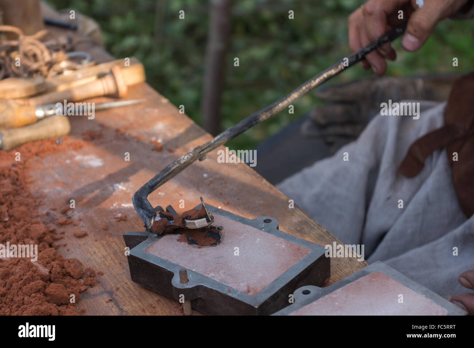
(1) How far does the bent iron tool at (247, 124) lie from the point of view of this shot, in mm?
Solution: About 805 mm
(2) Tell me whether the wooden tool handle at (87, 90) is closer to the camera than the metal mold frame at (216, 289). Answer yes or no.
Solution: No
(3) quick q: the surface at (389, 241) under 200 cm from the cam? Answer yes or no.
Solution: Yes
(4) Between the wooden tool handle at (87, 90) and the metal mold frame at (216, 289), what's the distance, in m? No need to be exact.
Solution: About 0.44 m
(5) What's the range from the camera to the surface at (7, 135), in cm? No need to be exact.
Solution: About 92 cm
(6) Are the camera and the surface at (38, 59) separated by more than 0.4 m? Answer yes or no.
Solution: Yes
